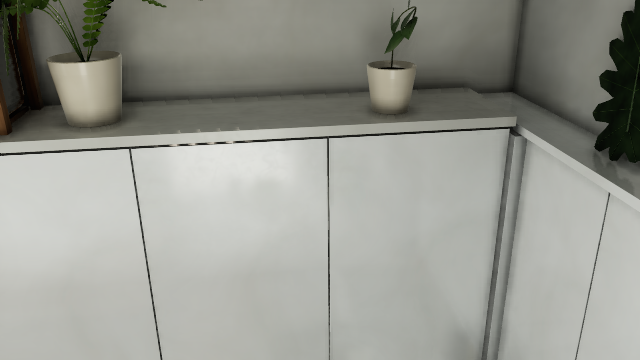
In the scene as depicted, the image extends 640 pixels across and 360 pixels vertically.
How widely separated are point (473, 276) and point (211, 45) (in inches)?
36.25

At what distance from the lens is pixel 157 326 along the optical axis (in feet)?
4.664

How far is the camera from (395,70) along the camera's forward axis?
1.281m

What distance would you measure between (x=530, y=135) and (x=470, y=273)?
411 mm

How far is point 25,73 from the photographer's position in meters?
1.383

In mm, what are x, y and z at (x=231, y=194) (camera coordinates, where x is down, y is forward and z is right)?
(34, 1293, -206)

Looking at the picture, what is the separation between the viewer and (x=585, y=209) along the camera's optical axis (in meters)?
1.097

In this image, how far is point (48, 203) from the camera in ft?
4.078

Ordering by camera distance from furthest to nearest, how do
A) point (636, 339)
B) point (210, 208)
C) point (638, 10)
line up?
point (210, 208), point (638, 10), point (636, 339)

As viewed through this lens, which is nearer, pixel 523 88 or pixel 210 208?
pixel 210 208

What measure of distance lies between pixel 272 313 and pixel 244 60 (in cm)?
66.9

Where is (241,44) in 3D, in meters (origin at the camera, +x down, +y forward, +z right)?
(-0.357, 1.466, -0.207)

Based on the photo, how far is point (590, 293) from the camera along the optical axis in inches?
43.20

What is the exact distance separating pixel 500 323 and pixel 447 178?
1.526 feet

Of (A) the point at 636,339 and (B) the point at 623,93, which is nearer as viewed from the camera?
(A) the point at 636,339

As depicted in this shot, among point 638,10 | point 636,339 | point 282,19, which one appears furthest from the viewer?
point 282,19

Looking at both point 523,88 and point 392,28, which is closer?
point 392,28

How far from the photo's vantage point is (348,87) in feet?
5.079

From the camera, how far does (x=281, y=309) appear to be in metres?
1.431

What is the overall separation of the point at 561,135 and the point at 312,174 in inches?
22.27

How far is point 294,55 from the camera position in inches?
58.86

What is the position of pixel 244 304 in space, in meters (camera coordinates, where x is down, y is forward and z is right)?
(0.316, 1.411, -0.192)

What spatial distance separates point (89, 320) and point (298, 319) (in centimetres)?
51.8
